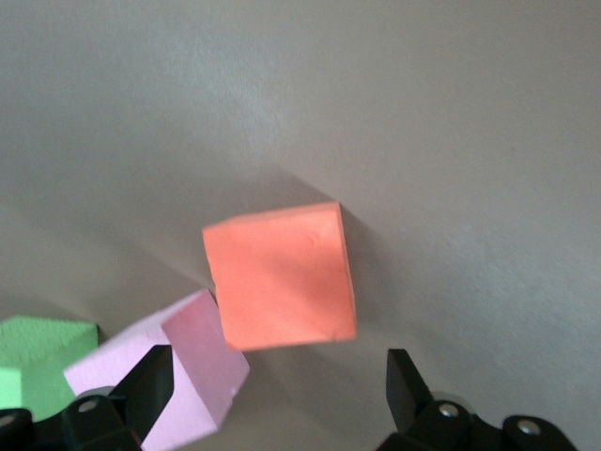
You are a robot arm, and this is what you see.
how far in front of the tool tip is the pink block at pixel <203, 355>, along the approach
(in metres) The pink block at pixel <203, 355>: 0.029 m.
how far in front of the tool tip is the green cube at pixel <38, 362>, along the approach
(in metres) The green cube at pixel <38, 362>: 0.034 m.
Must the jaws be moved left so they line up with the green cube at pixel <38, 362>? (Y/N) Y
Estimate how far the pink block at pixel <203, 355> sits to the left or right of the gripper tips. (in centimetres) Roughly 4.3 cm left.
